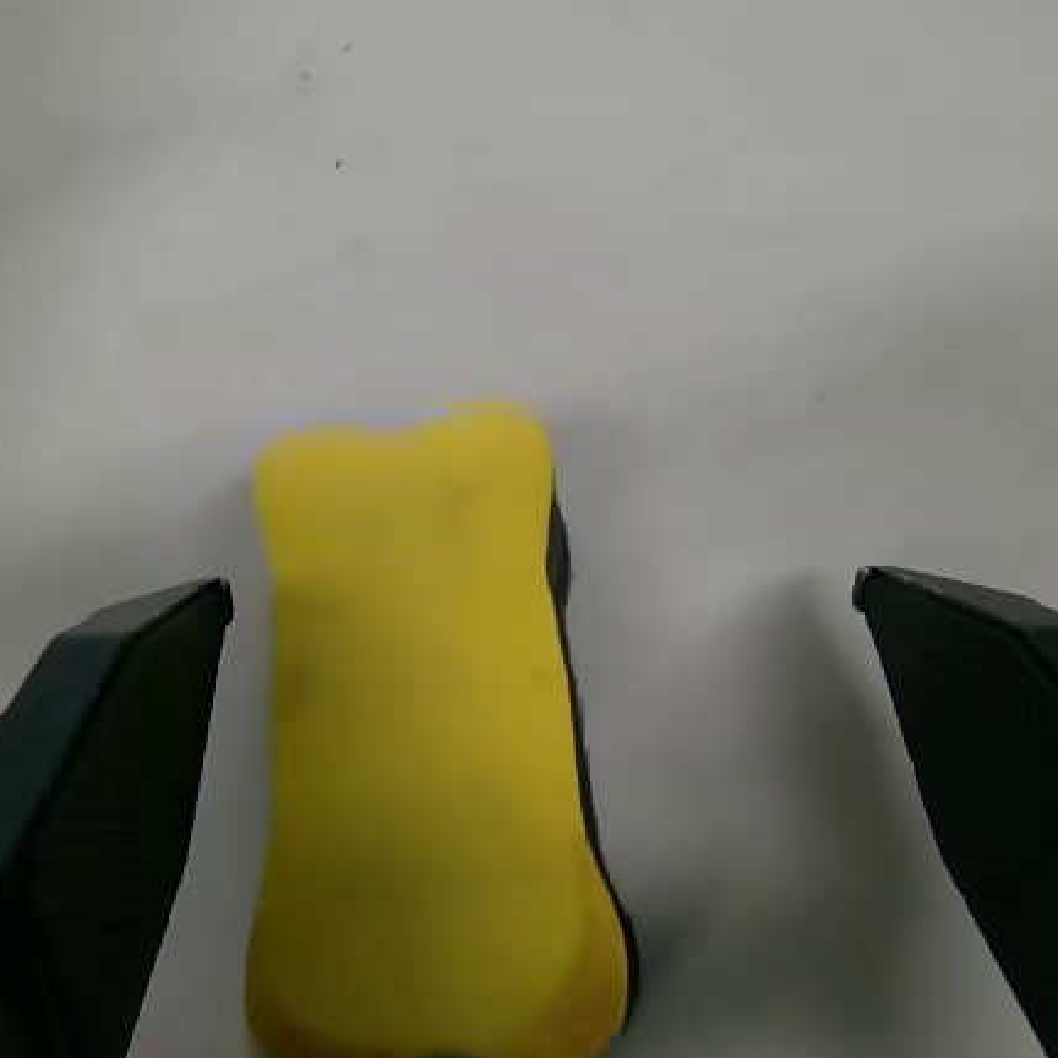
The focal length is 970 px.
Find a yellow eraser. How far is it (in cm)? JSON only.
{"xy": [439, 917], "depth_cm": 8.3}
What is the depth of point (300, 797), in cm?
9.2
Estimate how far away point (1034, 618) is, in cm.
7.7
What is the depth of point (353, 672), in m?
0.096
